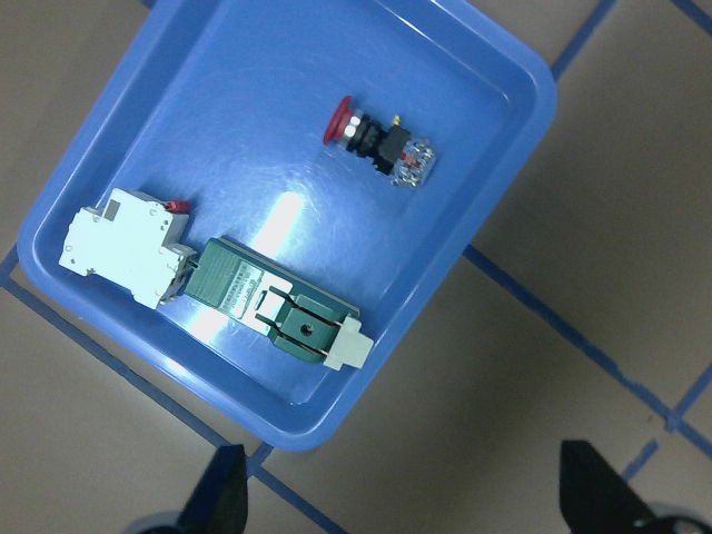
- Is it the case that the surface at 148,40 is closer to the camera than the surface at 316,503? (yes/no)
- yes
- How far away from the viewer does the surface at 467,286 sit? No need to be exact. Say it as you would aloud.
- forty centimetres
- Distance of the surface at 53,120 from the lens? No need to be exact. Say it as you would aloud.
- thirty-eight centimetres
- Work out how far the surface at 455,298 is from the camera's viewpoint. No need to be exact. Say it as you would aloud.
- forty centimetres
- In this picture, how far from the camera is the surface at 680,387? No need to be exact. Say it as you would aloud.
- forty-one centimetres
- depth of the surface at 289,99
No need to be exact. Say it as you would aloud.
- thirty-eight centimetres
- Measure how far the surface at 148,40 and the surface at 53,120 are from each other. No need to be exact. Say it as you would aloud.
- ten centimetres
